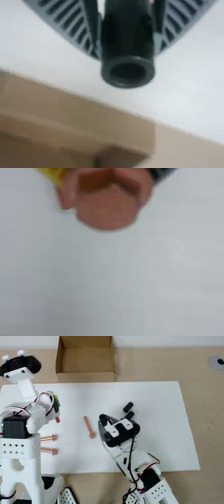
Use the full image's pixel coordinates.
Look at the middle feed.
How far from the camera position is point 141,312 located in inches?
11.90

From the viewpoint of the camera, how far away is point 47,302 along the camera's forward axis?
312 mm

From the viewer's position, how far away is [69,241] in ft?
1.113

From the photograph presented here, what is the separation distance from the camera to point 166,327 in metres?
0.295

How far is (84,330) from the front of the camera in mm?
299

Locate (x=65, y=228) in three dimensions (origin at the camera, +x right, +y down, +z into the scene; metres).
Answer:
(-0.072, -0.038, 0.345)

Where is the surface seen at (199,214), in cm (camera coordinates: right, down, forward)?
(13.3, -5.7, 33.2)

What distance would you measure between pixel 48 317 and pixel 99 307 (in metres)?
0.070

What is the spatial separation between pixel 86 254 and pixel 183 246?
0.483 ft

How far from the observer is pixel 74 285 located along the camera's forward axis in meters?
0.319

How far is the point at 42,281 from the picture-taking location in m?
0.322

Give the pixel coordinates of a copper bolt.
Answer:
(106, 189)

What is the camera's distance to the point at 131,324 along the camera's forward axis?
0.298 meters

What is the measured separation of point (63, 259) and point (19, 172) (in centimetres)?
16.7

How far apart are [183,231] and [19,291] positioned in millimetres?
256
